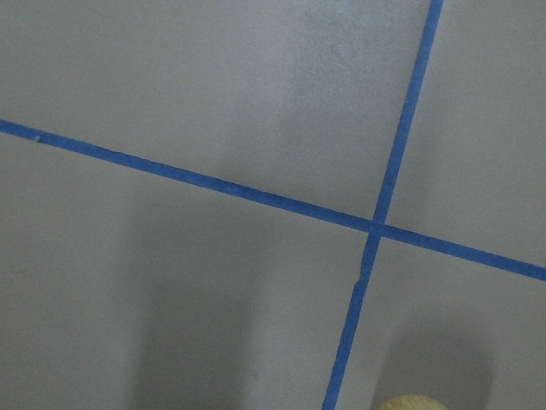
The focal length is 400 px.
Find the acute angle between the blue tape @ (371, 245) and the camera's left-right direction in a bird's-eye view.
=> 75 deg
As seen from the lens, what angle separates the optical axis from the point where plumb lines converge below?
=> 3 deg
